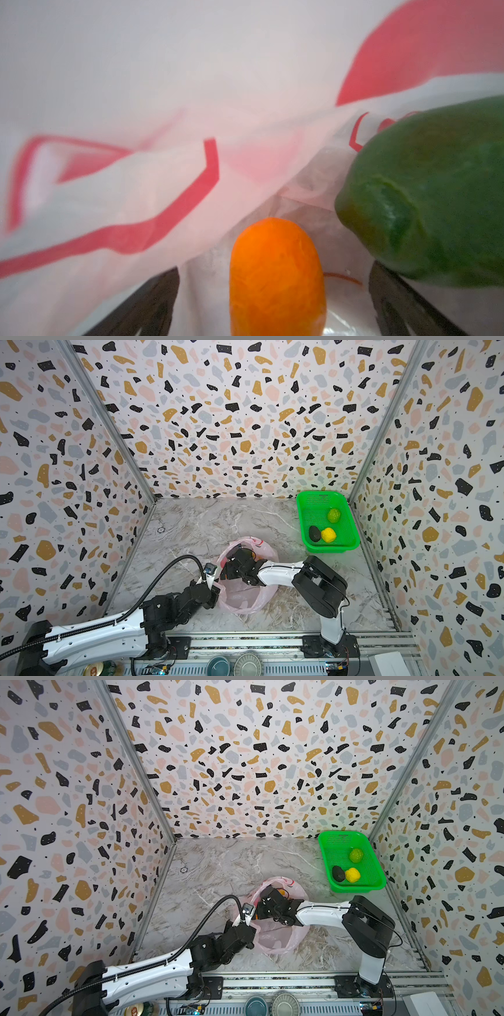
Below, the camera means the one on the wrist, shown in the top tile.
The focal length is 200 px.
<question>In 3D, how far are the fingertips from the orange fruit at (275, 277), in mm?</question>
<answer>4 mm</answer>
